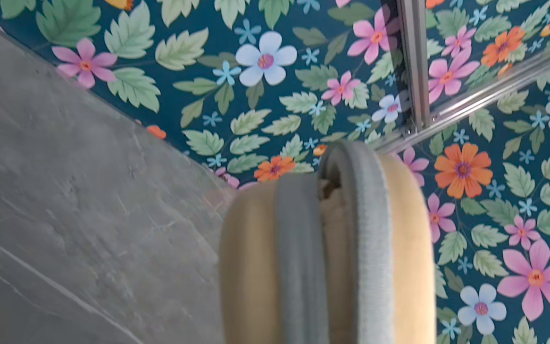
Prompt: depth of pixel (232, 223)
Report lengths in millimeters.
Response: Roughly 65 millimeters.

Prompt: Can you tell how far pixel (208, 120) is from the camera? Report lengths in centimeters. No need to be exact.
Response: Roughly 58 centimeters.

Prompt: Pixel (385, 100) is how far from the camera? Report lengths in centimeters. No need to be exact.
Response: Roughly 66 centimeters.

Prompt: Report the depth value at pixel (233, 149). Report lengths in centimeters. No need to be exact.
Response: Roughly 65 centimeters.

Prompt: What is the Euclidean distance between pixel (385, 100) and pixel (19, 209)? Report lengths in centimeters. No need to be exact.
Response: Roughly 55 centimeters.

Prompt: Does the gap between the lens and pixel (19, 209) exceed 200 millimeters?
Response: Yes.

